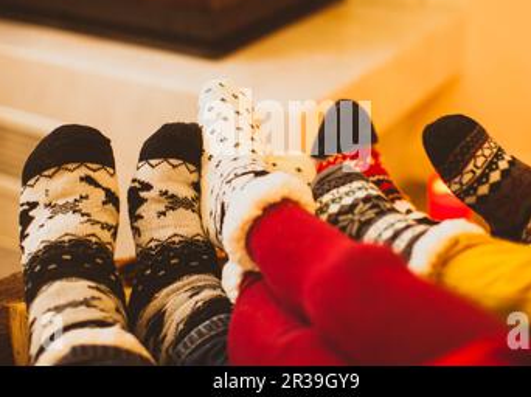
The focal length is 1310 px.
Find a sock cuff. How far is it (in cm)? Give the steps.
Position in the image: (256, 208)
Endpoints: (224, 247), (292, 176)
Span in pixels = sqrt((292 - 224)^2 + (247 - 176)^2) = 98 px
Actual span ≈ 9.1 cm
Distance = focal length * actual span / span in pixels = 1310 * 9.1 / 98 = 121.6 cm
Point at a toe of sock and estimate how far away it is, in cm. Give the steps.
Position in the image: (69, 149)
Endpoints: (25, 162), (109, 140)
Span in pixels = sqrt((109 - 25)^2 + (162 - 140)^2) = 87 px
Actual span ≈ 9.5 cm
Distance = focal length * actual span / span in pixels = 1310 * 9.5 / 87 = 143.0 cm
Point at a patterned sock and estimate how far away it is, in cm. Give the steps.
Position in the image: (73, 253)
Endpoints: (64, 126), (83, 362)
Span in pixels = sqrt((83 - 64)^2 + (362 - 126)^2) = 237 px
Actual span ≈ 23.5 cm
Distance = focal length * actual span / span in pixels = 1310 * 23.5 / 237 = 129.9 cm
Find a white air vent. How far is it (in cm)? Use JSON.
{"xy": [3, 141], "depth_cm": 224.3}
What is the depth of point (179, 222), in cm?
141.7
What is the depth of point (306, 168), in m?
1.472
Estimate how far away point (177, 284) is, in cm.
131.6
